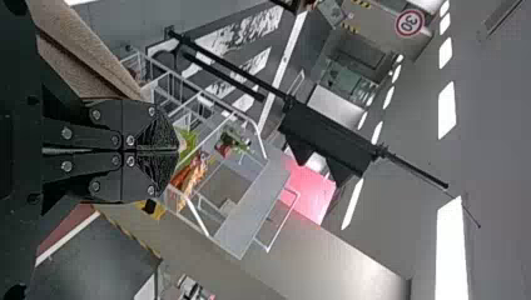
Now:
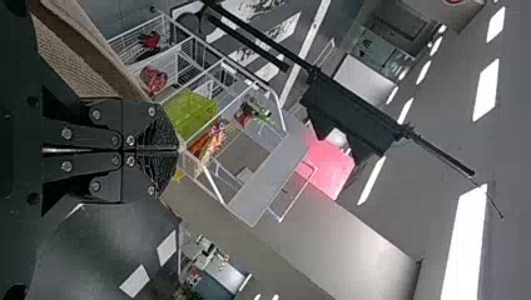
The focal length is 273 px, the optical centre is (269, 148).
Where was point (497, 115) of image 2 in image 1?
[458, 133]
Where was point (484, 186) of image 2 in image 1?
[458, 198]
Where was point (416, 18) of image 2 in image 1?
[375, 50]
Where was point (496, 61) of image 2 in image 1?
[451, 84]
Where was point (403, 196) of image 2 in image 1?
[385, 216]
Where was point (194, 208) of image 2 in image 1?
[176, 246]
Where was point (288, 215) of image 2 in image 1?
[275, 244]
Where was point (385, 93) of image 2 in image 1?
[355, 118]
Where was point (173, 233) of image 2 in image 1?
[151, 278]
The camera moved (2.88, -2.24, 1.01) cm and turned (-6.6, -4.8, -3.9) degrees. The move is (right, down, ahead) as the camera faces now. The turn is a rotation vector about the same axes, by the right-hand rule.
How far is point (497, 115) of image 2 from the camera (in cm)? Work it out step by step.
Same point in image 1: (458, 133)
Lens distortion: small
Without the rotation = (458, 133) rotated by (6.6, 4.8, 3.9) degrees = (498, 114)
Disparity in x = 498 − 497 = 1 px, too small to triangulate
Estimated depth ≈ 267.8 cm
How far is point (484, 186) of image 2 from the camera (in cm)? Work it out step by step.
Same point in image 1: (458, 198)
Lens distortion: small
Without the rotation = (458, 198) rotated by (6.6, 4.8, 3.9) degrees = (487, 182)
Disparity in y = 182 − 186 = -4 px, too small to triangulate
Estimated depth ≈ 206.8 cm
